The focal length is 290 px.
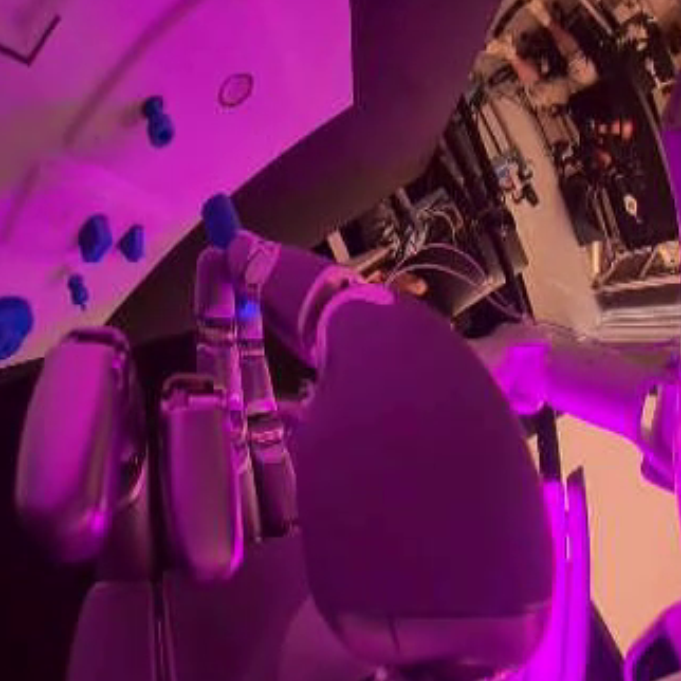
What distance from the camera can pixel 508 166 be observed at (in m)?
1.181

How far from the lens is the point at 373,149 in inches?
13.65

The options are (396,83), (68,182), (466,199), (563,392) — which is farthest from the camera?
(466,199)

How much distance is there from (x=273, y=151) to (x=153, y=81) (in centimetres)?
13.6

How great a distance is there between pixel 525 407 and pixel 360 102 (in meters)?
0.451

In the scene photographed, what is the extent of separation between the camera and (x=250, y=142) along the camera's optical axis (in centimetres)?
19.7

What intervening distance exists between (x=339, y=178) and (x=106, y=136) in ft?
1.011

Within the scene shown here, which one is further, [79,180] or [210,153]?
[210,153]

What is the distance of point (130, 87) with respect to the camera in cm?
9.2

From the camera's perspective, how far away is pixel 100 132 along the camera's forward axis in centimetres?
9.7

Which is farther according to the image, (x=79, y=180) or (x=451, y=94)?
(x=451, y=94)

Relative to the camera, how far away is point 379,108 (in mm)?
265

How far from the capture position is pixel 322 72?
0.174 meters

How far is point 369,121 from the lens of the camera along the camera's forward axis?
0.910 feet

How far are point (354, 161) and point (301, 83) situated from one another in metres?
0.188

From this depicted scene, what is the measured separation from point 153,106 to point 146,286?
219 mm

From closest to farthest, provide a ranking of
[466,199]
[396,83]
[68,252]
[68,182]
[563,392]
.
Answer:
[68,182] → [68,252] → [396,83] → [563,392] → [466,199]

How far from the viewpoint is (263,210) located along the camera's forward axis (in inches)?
12.63

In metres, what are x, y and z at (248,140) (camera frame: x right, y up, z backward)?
(-0.067, 0.124, -0.192)

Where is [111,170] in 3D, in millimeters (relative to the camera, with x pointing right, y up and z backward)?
(-130, 83, -121)

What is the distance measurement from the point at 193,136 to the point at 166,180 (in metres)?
0.036

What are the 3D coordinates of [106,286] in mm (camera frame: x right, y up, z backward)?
(-222, 46, -213)
